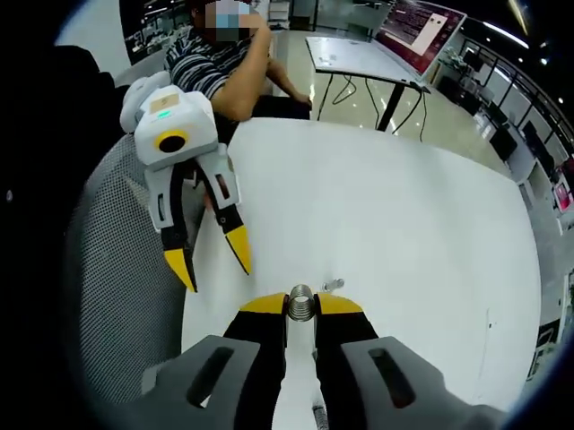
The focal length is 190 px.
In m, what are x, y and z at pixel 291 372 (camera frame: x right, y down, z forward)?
(-0.004, 0.203, 0.178)

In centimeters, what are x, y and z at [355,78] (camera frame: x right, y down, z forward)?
(84.0, -184.0, 202.4)

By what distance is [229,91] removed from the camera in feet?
1.073

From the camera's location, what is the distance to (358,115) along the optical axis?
157.4 centimetres

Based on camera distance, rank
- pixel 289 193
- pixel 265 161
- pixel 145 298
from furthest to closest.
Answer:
1. pixel 265 161
2. pixel 289 193
3. pixel 145 298

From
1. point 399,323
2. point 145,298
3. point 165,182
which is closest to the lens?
point 165,182

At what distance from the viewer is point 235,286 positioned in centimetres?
23.2

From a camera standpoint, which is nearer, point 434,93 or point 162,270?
point 162,270

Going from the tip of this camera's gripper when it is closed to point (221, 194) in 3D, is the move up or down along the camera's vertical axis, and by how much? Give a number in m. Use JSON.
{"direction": "up", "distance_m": 0.079}

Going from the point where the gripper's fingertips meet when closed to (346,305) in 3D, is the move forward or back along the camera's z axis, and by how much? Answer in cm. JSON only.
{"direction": "back", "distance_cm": 3.7}

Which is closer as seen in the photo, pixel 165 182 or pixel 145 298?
pixel 165 182

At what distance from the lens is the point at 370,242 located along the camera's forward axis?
0.887 ft

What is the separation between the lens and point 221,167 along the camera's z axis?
0.170 metres

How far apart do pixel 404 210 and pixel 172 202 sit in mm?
344

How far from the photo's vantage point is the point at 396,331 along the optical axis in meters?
0.203

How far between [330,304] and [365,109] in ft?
6.670

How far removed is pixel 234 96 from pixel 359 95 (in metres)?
2.019

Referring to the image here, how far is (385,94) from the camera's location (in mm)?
1903

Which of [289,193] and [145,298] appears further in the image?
[289,193]

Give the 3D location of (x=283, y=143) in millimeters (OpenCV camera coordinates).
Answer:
(-20, -137, 360)

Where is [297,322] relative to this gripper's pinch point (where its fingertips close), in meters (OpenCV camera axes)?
(0.000, 0.078, 0.087)

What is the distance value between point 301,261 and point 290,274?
25 mm

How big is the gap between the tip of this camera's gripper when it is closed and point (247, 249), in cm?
7.6

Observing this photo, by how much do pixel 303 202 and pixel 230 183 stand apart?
14.6 cm

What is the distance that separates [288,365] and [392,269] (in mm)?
201

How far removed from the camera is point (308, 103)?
0.877 meters

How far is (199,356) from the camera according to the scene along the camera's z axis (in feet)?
0.144
